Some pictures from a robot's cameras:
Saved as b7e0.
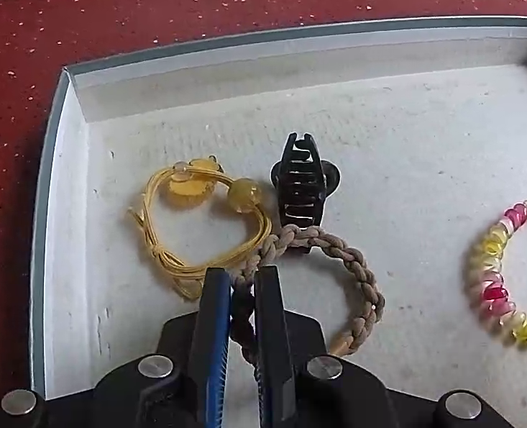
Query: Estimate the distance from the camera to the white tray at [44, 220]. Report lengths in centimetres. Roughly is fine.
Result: 14 centimetres
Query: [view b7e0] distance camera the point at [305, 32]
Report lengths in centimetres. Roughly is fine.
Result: 19 centimetres
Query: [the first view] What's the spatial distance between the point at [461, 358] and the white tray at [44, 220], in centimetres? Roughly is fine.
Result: 15 centimetres
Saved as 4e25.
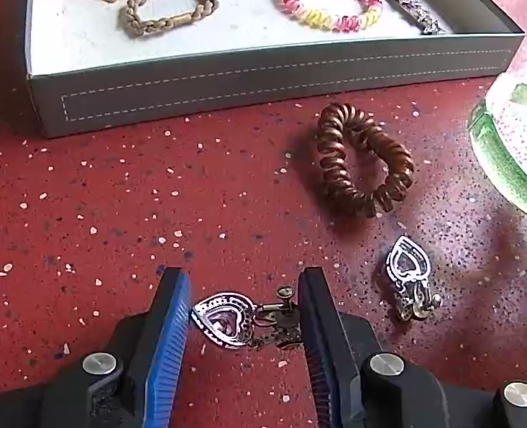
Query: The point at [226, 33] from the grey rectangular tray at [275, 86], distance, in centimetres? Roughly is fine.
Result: 6 centimetres
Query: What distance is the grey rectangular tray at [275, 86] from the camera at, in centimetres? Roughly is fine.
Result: 20 centimetres
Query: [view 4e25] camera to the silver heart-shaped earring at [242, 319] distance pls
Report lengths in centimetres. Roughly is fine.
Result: 13 centimetres
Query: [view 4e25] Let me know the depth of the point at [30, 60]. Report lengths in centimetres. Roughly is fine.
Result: 16 centimetres
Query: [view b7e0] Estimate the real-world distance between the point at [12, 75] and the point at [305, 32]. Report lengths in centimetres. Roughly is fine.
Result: 18 centimetres
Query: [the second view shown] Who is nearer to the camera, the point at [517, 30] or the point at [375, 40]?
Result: The point at [375, 40]
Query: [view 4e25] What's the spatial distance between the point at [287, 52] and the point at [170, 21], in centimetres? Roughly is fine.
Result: 8 centimetres
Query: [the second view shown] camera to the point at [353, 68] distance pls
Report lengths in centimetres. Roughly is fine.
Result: 21 centimetres
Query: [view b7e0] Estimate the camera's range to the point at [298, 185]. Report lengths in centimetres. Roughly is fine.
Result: 15 centimetres
